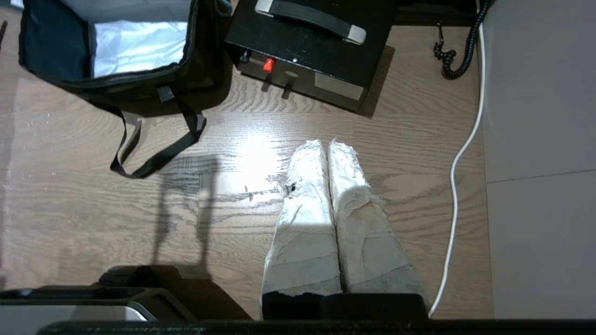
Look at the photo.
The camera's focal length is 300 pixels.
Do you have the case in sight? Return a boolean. true
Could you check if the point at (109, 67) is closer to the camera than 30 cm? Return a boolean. false
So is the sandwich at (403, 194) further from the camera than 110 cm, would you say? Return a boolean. This image doesn't seem to have a sandwich in it.
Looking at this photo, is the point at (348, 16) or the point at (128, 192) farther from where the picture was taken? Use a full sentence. Between the point at (348, 16) and the point at (128, 192), the more distant from the lens is the point at (128, 192).
